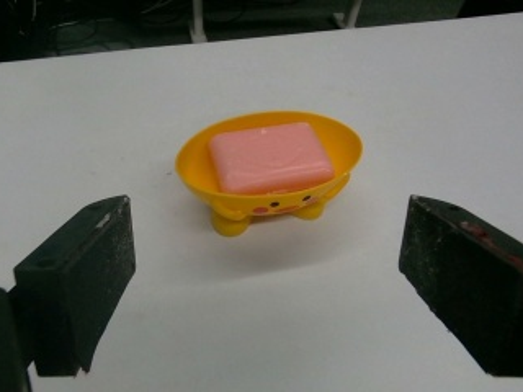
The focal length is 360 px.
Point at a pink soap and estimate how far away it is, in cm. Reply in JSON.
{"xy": [272, 155], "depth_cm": 23.3}
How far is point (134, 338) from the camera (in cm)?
21.3
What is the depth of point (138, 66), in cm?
37.9
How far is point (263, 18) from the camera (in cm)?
176.5
